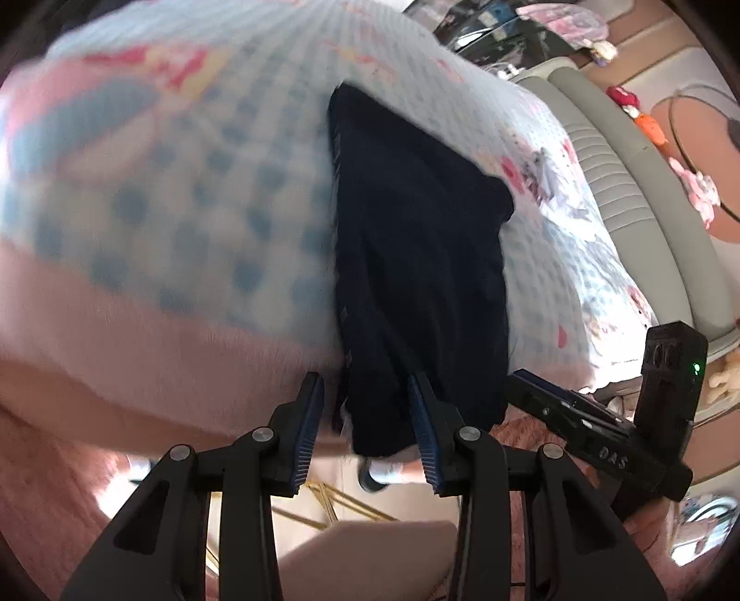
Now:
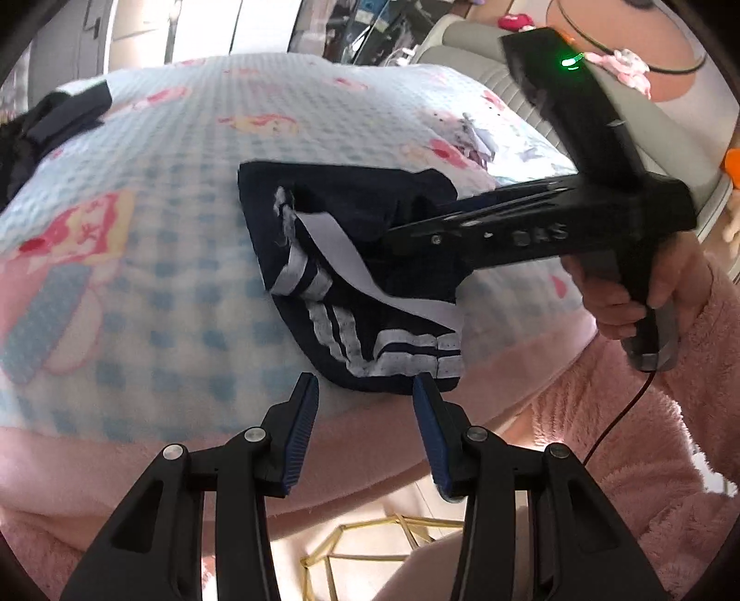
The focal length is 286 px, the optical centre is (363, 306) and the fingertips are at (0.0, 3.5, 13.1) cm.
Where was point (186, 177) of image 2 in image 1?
[282, 69]
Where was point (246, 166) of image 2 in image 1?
[346, 87]
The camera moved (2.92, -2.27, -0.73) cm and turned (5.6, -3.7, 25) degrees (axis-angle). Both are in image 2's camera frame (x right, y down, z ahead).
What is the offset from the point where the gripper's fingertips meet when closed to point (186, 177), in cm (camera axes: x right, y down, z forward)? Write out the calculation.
Match in image 1: (282, 69)
Lens distortion: too large to triangulate
Depth ~ 20.9 cm
Right of the camera ~ -16.5 cm
Down from the camera ~ -12.0 cm
From the fingertips = (right, down, depth) - fingertips = (-16.5, -12.0, 20.9) - (0.0, 3.5, 13.1) = (-16.5, -15.5, 7.8) cm
Between the fingers? no
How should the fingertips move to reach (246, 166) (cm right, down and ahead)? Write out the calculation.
Match in image 1: (346, 87)
Lens distortion: too large to triangulate
Depth ~ 21.1 cm
Right of the camera ~ -10.1 cm
Down from the camera ~ -12.1 cm
From the fingertips = (right, down, depth) - fingertips = (-10.1, -12.1, 21.1) - (0.0, 3.5, 13.1) = (-10.1, -15.6, 8.0) cm
Between the fingers? no
